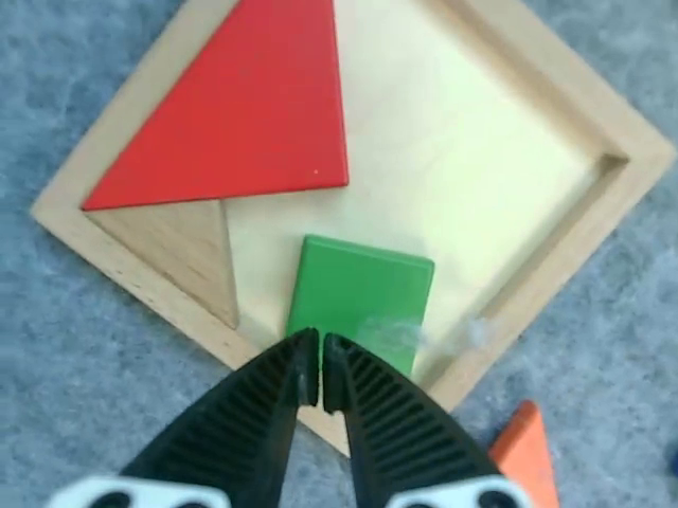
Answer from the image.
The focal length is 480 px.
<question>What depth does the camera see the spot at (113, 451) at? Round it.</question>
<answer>roughly 14 cm</answer>
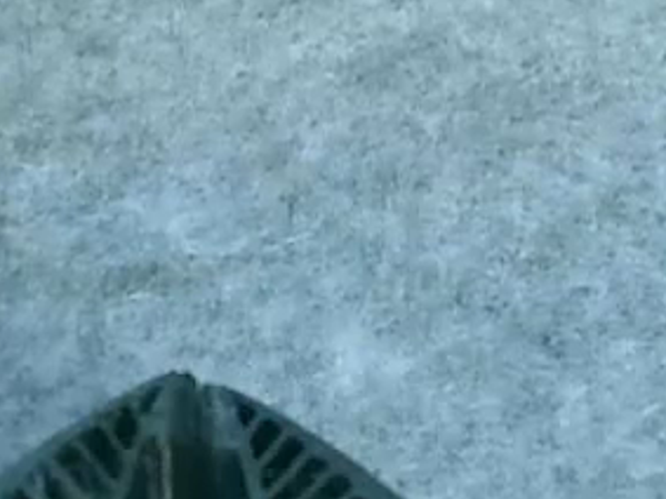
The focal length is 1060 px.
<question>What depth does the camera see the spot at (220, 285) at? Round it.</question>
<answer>roughly 18 cm</answer>
